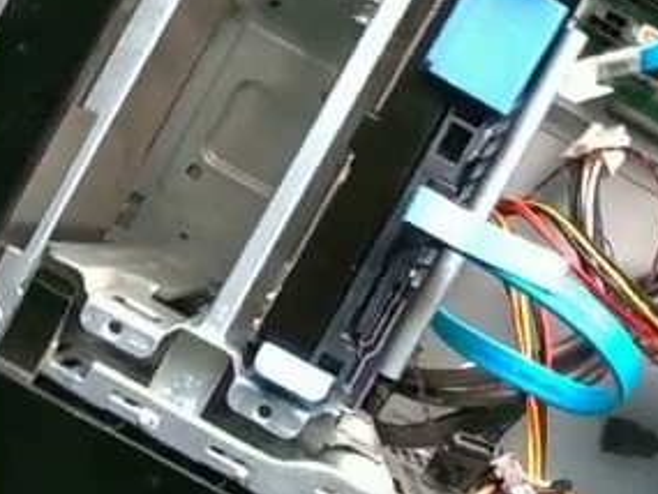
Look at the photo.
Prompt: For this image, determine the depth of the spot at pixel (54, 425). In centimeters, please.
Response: ~17.6 cm

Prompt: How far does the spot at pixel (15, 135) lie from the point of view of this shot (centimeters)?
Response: ~17.6 cm

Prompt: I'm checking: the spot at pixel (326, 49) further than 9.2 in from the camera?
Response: yes

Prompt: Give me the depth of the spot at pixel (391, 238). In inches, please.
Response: ~7.7 in

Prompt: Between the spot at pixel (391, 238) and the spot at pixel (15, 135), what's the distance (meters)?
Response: ~0.079 m

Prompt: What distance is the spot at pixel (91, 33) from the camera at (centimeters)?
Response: ~17.6 cm

